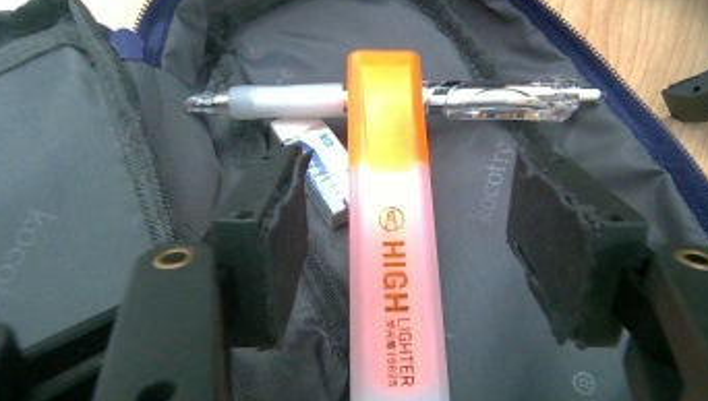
Looking at the pouch seen at (44, 197) and the point at (653, 73), what sits nearer the lens is the pouch seen at (44, 197).
The white eraser seen at (319, 174) has a depth from the camera of 0.15 meters.
In this photo, of the point at (201, 40) and the orange highlighter seen at (388, 251), the more distant one is the point at (201, 40).
The distance from the camera to the point at (81, 52) is 0.14 meters.
Of the pair the point at (452, 342) and the point at (276, 199), the one farther out is the point at (452, 342).
Of the point at (164, 131) and the point at (355, 34), nearest the camera position is the point at (164, 131).
